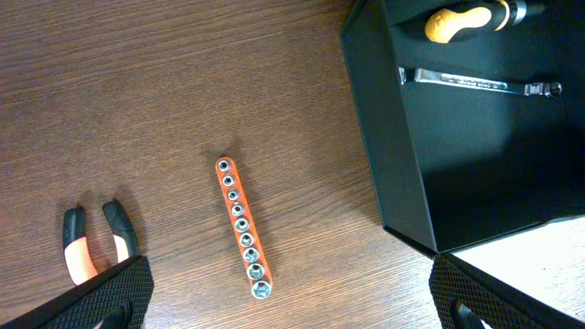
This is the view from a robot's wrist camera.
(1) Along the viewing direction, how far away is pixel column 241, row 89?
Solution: About 25.7 cm
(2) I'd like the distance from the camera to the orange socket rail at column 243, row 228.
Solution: About 24.0 cm
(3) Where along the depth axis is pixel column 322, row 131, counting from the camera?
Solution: About 26.4 cm
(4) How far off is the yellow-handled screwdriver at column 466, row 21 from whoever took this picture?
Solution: About 24.0 cm
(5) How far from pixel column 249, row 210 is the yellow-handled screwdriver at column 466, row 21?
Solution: About 23.7 cm
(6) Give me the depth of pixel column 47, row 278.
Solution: About 24.8 cm
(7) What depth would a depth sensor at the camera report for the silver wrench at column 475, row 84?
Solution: About 26.7 cm
